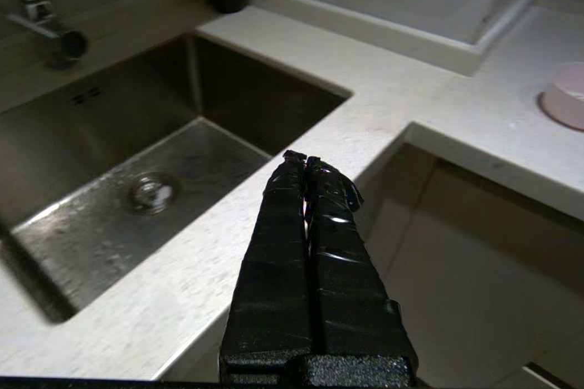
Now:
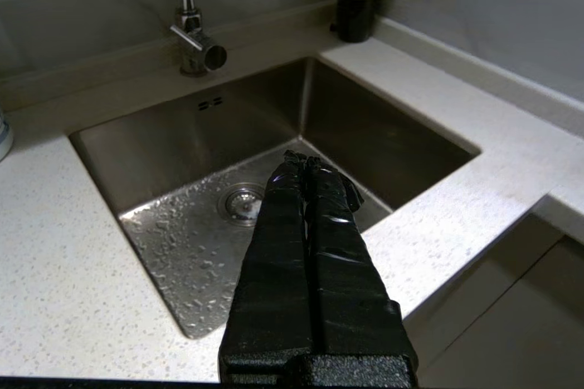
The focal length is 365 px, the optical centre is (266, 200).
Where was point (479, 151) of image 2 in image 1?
[351, 94]
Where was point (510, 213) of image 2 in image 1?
[378, 144]
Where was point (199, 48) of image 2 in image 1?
[53, 37]
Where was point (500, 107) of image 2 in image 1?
[371, 52]
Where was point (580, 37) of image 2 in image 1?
out of view
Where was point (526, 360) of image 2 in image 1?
[441, 285]
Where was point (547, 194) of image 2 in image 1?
[412, 122]
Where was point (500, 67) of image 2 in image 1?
[365, 13]
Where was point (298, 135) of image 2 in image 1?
[198, 115]
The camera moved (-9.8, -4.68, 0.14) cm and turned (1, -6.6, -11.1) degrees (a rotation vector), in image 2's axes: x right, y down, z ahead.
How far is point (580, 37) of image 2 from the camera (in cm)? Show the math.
Same point in image 1: out of view, so can't triangulate
Depth ≈ 54.2 cm
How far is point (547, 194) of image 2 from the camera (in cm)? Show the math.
Same point in image 1: (412, 122)
Lens distortion: small
Without the rotation = (412, 122) rotated by (-1, 6.6, 11.1) degrees = (475, 160)
Disparity in x = 475 − 547 = -72 px
Pixels from centre = 475 − 266 = 209 px
Depth = (focal length × move right − pixels from centre × move ahead) ÷ disparity = (365 × (-9.8) − 209 × 0.14) ÷ (-72) = (-3577 − 29.26) ÷ (-72) = -3606.26 ÷ (-72) = 50.1 cm
